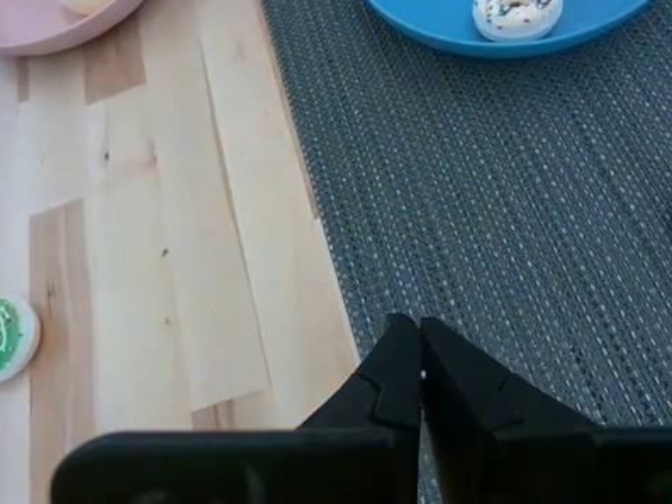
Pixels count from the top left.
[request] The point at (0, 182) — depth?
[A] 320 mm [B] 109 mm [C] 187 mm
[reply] A
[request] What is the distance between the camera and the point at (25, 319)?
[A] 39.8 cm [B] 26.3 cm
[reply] B
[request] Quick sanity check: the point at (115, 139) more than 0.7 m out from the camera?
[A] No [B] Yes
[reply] A
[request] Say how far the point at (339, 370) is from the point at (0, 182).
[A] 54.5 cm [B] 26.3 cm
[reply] B
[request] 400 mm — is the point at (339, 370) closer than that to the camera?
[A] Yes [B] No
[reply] A
